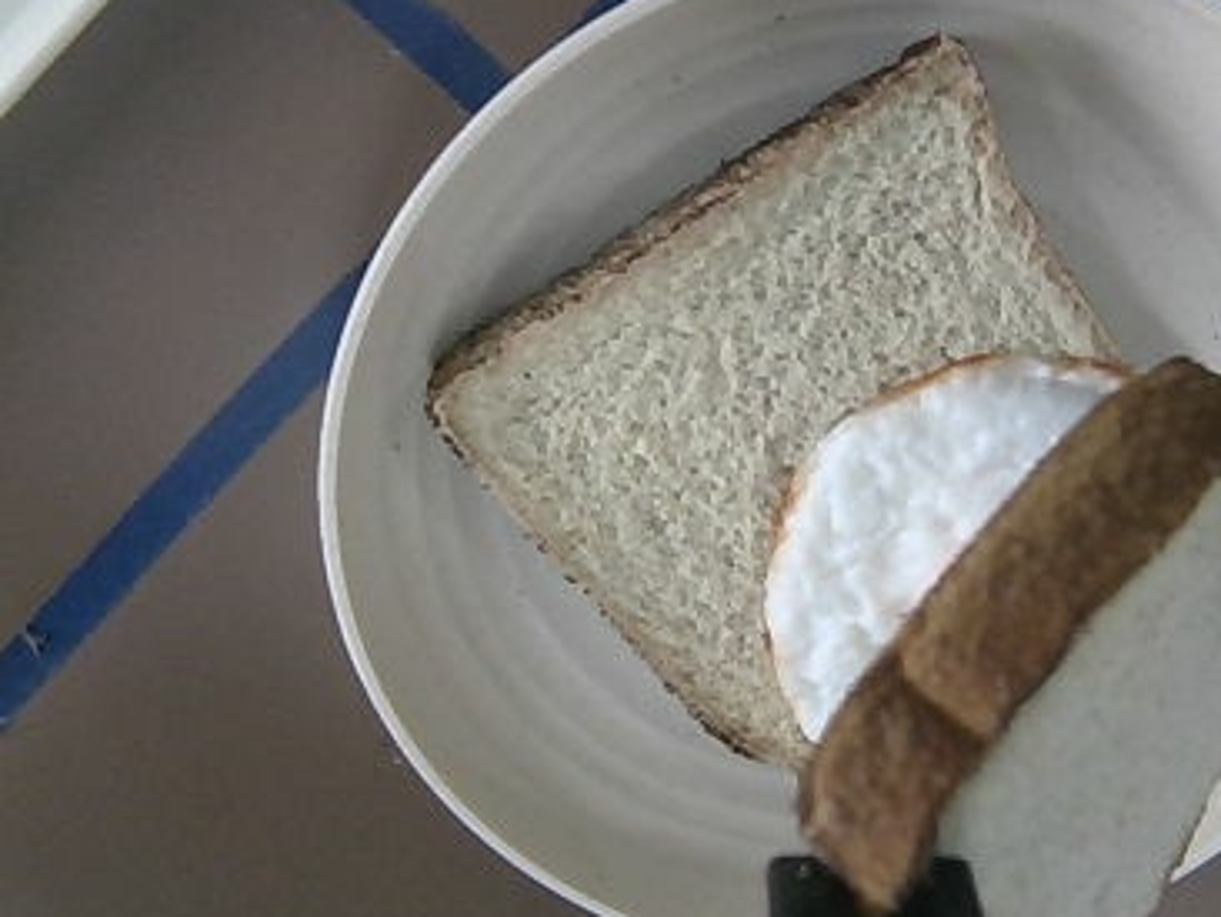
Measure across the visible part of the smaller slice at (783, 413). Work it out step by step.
Physical size ~ 10.2 cm
Edges: (585, 590), (1024, 200)
Size in pixels = sqrt((1024 - 585)**2 + (590 - 200)**2) = 587 px
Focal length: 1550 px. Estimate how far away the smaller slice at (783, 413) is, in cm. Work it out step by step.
Depth = focal length * physical size / size in pixels = 1550 * 10.2 / 587 = 26.9 cm
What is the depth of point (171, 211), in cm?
26.7
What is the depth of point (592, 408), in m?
0.26
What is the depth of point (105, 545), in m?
0.29
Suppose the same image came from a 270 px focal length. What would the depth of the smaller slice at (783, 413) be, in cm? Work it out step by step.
Depth = focal length * physical size / size in pixels = 270 * 10.2 / 587 = 4.7 cm
